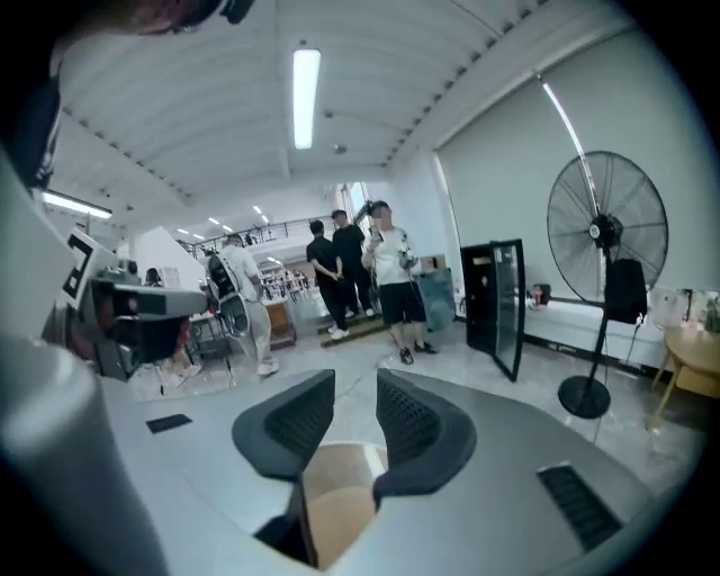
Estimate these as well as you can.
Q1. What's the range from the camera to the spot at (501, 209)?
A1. The spot at (501, 209) sits about 147.1cm away.

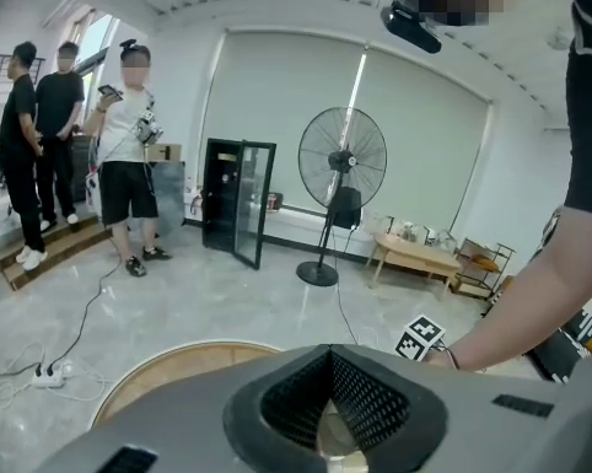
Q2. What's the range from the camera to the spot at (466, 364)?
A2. The spot at (466, 364) sits about 18.7cm away.

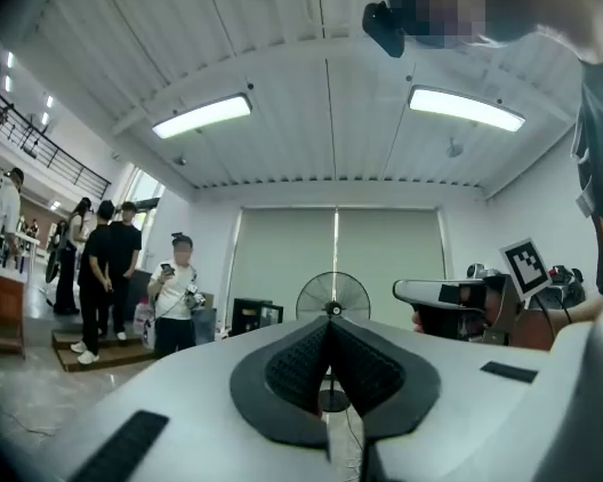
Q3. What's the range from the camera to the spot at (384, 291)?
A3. The spot at (384, 291) sits about 227.4cm away.

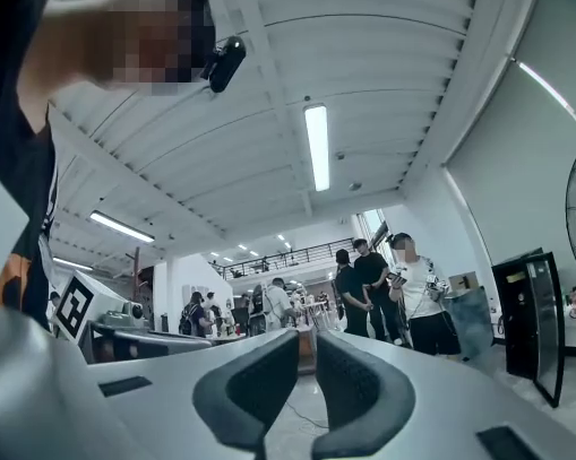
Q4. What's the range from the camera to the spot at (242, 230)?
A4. The spot at (242, 230) sits about 338.3cm away.

